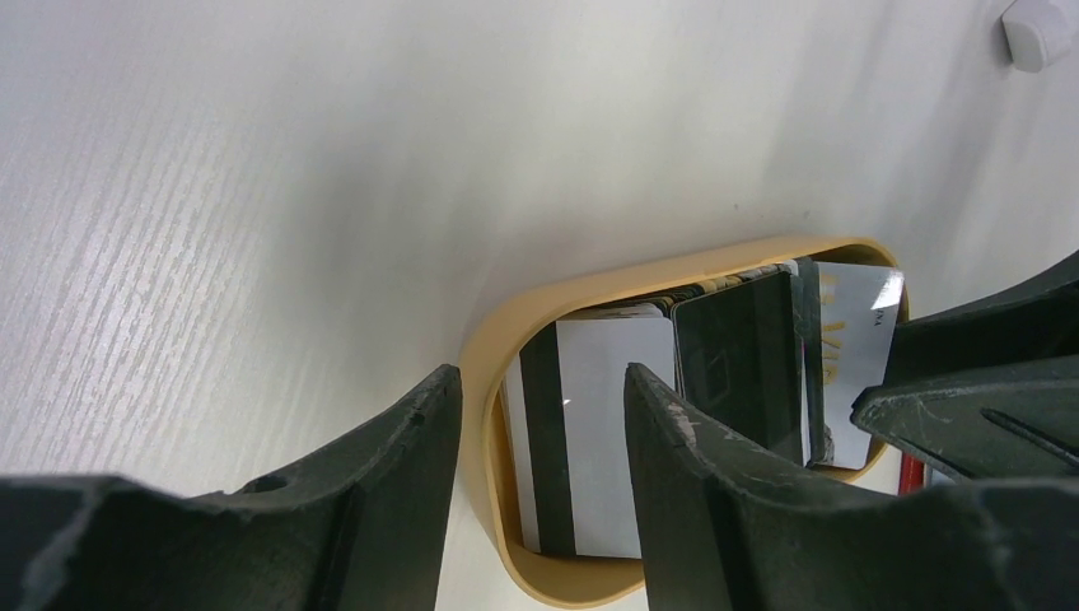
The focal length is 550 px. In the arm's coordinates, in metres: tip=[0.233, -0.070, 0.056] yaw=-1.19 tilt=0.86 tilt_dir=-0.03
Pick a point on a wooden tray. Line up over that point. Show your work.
Wooden tray: at (484, 382)
Where the gripper would land: (505, 357)
Offset right in the image ≈ -0.011 m
Offset up in the image ≈ -0.004 m
Image right, in the arm's axes = (cos(yaw), sin(yaw)) = (cos(-1.19), sin(-1.19)) = (0.372, -0.928)
Image up, in the arm's axes = (-sin(yaw), cos(yaw)) = (0.928, 0.372)
Move = offset right × image right + offset up × image up = -0.011 × (0.372, -0.928) + (-0.004) × (0.928, 0.372) = (-0.008, 0.009) m
Goal = tip + move = (0.233, -0.070) + (-0.008, 0.009) = (0.225, -0.061) m
Distance to move = √((-0.008)² + 0.009²) = 0.012 m
Lined up before moving (within 0.02 m)? 0.012 < 0.02, so yes
